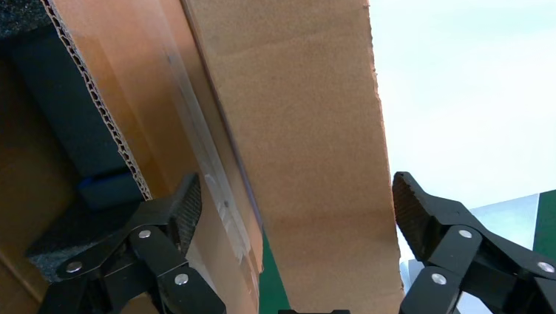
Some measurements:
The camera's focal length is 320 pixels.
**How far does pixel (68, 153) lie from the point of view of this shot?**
44.5 cm.

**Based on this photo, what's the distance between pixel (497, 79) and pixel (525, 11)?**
6.8 cm.

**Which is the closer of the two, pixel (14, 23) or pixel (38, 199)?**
Pixel (14, 23).

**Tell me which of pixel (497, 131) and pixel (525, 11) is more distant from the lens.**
Pixel (497, 131).

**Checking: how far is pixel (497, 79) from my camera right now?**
36.0 cm.

